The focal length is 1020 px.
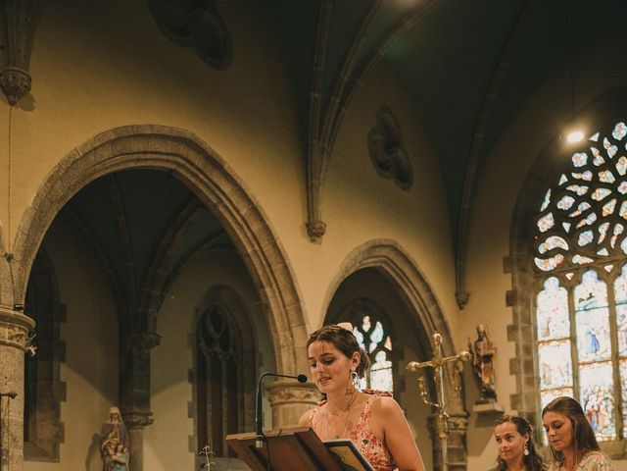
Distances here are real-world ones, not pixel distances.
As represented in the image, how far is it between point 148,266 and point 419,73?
492 cm

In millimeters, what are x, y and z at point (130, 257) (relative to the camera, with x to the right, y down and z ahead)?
(-2388, 288, 13328)

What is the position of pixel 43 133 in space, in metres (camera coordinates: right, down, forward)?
(-2.39, -0.90, 9.02)

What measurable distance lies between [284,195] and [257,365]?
424 centimetres

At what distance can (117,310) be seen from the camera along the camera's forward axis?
13.5 metres

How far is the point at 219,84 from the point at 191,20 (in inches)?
30.4

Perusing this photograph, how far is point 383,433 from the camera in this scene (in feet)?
11.4

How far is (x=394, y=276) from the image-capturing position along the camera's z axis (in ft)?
47.2

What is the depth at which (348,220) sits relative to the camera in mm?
13125

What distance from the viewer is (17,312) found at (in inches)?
323

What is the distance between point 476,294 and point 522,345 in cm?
110

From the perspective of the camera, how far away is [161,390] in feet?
45.0

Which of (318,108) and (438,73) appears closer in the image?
(318,108)

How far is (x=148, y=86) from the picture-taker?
1029cm

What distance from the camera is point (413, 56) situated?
14719mm

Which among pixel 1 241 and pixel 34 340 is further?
pixel 34 340

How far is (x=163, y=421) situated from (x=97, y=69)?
562 cm

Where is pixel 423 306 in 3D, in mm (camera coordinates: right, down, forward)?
(1608, 1036, 14875)

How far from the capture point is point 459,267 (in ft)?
50.9

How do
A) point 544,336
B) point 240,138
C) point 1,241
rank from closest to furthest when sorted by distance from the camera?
point 1,241, point 240,138, point 544,336

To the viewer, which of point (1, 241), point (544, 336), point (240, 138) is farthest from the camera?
point (544, 336)

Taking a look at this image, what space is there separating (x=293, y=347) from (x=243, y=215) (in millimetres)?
1625
